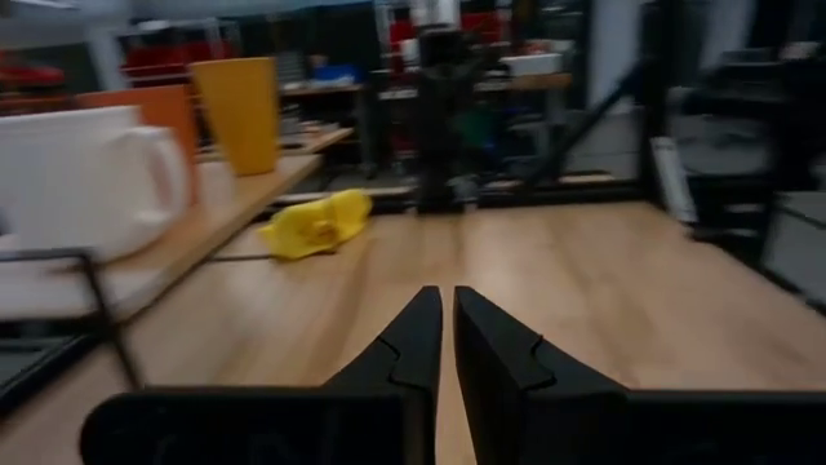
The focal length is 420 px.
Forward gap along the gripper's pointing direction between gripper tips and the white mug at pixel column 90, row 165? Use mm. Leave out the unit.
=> 140
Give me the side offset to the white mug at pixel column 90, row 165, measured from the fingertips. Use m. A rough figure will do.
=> left: 0.20
